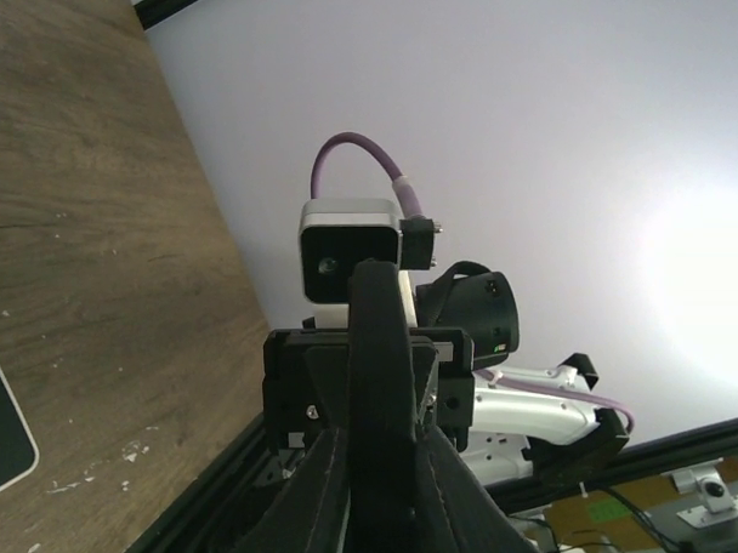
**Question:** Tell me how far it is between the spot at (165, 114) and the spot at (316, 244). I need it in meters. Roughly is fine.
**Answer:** 0.67 meters

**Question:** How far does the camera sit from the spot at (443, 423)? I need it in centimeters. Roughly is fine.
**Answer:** 24 centimeters

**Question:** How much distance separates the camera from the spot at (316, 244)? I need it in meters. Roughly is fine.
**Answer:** 0.20 meters

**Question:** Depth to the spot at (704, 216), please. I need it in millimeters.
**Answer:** 730 millimeters

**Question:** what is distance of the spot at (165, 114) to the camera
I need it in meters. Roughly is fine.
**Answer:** 0.75 meters

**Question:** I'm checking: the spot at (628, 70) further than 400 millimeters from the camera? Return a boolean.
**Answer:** true

